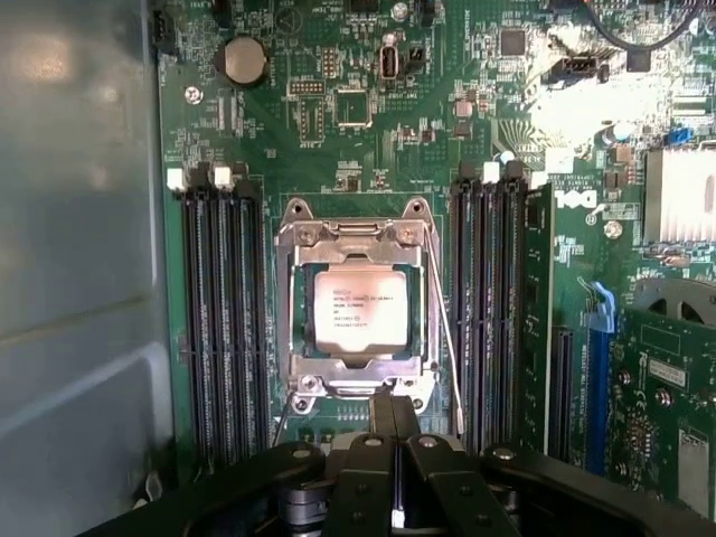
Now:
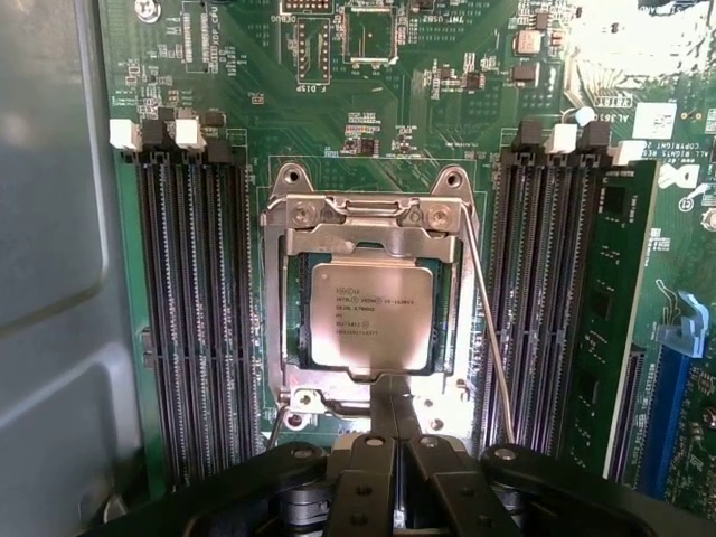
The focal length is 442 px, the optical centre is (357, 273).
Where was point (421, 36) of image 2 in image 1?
[387, 107]
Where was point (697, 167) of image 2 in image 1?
[595, 192]
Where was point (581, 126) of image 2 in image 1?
[504, 164]
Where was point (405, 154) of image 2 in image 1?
[381, 190]
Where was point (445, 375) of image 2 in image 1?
[422, 360]
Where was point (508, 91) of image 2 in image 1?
[452, 143]
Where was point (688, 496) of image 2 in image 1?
[619, 446]
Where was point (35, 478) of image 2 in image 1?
[106, 432]
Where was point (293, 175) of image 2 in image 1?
[298, 207]
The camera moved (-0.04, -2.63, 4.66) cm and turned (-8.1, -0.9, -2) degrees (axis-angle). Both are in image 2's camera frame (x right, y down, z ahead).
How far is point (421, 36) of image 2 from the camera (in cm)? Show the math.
In image 1: (387, 107)
Lens distortion: small
Without the rotation = (387, 107) rotated by (8.1, 0.9, 2) degrees = (404, 32)
Disparity in x = 404 - 421 = -17 px
Pixels from centre = 404 - 357 = 47 px
Depth = (focal length · move right - pixels from centre · move ahead) / disparity = (442 · (-0.04) - 47 · 4.66) / (-17) = (-17.68 - 219.02) / (-17) = -236.7 / (-17) = 13.9 cm
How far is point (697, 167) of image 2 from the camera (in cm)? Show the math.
In image 1: (595, 192)
Lens distortion: small
Without the rotation = (595, 192) rotated by (8.1, 0.9, 2) degrees = (617, 133)
Disparity in x = 617 - 697 = -80 px
Pixels from centre = 617 - 357 = 260 px
Depth = (focal length · move right - pixels from centre · move ahead) / disparity = (442 · (-0.04) - 260 · 4.66) / (-80) = (-17.68 - 1211.6) / (-80) = -1229.28 / (-80) = 15.4 cm
